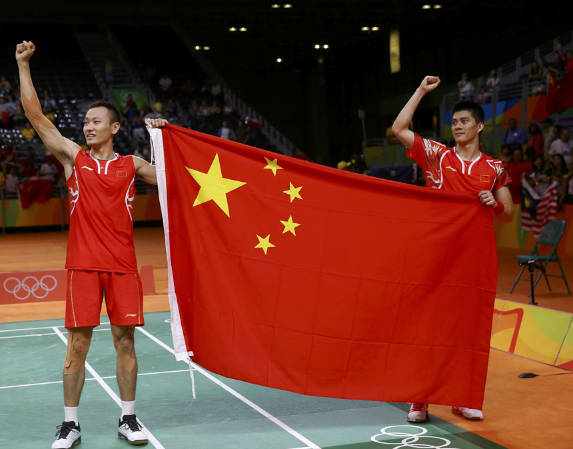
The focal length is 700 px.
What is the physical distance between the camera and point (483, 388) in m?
4.78

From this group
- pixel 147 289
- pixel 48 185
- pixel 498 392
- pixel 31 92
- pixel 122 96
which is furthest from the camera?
pixel 122 96

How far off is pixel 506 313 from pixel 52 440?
4804 mm

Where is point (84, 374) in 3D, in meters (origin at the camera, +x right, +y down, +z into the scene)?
(-1.29, 0.96, 4.49)

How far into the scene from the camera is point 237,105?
99.3ft

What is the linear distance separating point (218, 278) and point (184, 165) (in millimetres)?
789

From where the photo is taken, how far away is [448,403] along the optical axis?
15.5 feet

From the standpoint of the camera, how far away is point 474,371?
4.78 metres

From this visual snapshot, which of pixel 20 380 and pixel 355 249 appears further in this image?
pixel 20 380

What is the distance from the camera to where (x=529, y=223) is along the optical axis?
14.4 metres

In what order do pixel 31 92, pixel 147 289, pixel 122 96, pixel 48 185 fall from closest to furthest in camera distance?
1. pixel 31 92
2. pixel 147 289
3. pixel 48 185
4. pixel 122 96

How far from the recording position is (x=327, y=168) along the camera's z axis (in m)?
4.78

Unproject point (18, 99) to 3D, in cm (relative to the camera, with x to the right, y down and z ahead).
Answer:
(-989, -462, 2594)

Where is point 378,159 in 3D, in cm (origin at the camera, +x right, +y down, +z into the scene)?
(338, -239, 2578)

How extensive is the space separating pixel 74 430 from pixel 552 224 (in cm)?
772

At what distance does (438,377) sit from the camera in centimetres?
475

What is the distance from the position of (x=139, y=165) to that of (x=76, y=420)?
66.6 inches

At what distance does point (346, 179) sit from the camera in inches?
188

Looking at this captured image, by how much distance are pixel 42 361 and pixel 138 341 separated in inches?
45.9

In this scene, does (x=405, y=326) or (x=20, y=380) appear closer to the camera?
(x=405, y=326)

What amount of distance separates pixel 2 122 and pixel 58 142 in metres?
21.9

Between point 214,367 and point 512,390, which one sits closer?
point 214,367

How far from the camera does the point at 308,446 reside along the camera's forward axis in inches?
174
